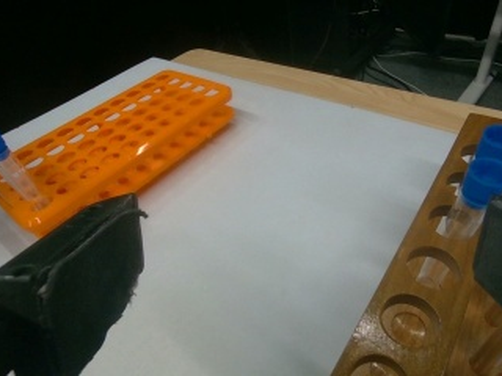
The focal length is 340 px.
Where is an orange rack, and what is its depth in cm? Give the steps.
Location: (98, 159)
Edge pixels: (5, 210), (226, 88)
Size in pixels = sqrt((226 - 5)**2 + (210 - 88)**2) = 252 px
True size ~ 23.9 cm
Distance from the camera = focal length * true size / size in pixels = 340 * 23.9 / 252 = 32.2 cm
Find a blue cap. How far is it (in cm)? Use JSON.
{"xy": [488, 176], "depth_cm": 13.9}
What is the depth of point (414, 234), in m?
0.168
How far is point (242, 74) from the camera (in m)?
0.558
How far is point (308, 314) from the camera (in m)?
0.233
